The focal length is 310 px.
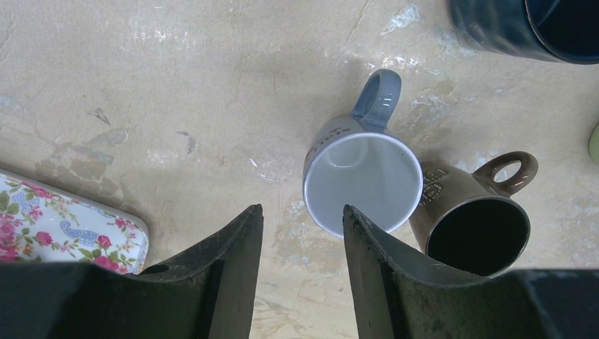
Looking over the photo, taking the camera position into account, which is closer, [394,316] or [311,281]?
[394,316]

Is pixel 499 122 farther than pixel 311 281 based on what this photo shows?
No

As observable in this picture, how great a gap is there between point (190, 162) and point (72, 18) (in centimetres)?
12.9

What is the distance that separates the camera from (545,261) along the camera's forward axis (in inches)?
12.31

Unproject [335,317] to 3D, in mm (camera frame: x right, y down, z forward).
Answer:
(33, 160, 339)

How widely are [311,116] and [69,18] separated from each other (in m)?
0.18

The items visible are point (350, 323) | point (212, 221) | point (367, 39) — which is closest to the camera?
point (367, 39)

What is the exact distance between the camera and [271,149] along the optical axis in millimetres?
256

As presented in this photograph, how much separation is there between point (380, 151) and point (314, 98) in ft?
0.21

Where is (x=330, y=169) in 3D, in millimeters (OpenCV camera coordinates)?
(21, -4, 263)

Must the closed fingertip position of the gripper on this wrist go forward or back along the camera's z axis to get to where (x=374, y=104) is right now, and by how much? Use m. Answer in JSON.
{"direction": "forward", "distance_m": 0.025}

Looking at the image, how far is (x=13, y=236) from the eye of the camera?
281 mm

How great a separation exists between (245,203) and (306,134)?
8.4 cm

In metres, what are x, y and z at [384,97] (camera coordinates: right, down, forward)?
(0.044, -0.043, 0.171)

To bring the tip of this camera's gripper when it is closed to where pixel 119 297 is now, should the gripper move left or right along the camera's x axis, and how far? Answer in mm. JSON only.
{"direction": "left", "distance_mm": 22}

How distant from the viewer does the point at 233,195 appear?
0.896ft

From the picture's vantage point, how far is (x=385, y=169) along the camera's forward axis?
21.9 cm

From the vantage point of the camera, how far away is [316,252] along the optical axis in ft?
0.99

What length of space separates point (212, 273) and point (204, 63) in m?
0.20

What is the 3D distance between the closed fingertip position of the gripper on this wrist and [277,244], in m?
0.15

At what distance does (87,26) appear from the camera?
0.21m

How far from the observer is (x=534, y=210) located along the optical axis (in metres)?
0.29

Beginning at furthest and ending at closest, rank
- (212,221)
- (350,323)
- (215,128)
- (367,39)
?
(350,323) > (212,221) > (215,128) > (367,39)

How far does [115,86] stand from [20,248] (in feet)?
0.63

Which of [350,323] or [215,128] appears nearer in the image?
[215,128]

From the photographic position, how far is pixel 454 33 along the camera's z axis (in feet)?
0.73

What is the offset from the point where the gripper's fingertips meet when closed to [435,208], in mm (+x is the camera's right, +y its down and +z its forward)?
(85, -4, 47)
